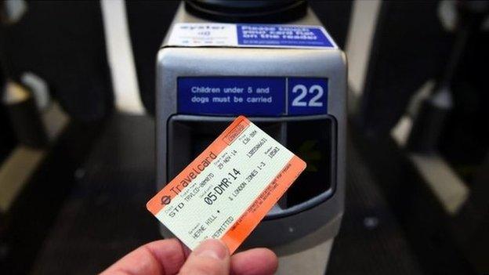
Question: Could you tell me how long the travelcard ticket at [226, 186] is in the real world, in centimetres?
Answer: Around 8.3 centimeters long.

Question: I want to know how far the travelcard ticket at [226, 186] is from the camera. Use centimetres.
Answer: I'd estimate 39.4 centimeters.

